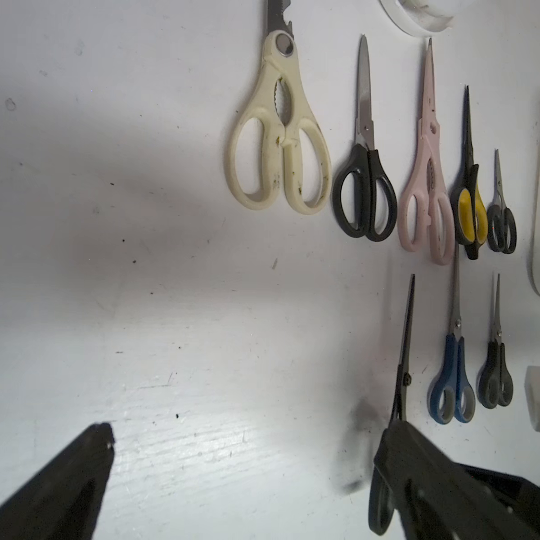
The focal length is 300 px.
Depth of the pink scissors near (425, 186) from the viewer (mm)? Number only. -> 289
Do you need to move left to be aligned with the black-handled scissors near (362, 165)? Yes or no? -> No
What's the forward offset of the black-handled scissors near (362, 165) from the fingertips along the tool axis (mm)? Number only. -> 193
Straight-line distance, gripper fingertips to the cream scissors near (278, 68) (mm)? Number only. -> 215
To center the pink scissors near (425, 186) on the gripper's axis, what sideways and vertical motion is required (mm)? Number only. Positive means right and up. -> [+166, +20]
How far is the black-handled scissors near (362, 165) displaced vertically from the end effector's aim, in the end effector frame (mm)? Number only. Use signs: + is up. -> +44
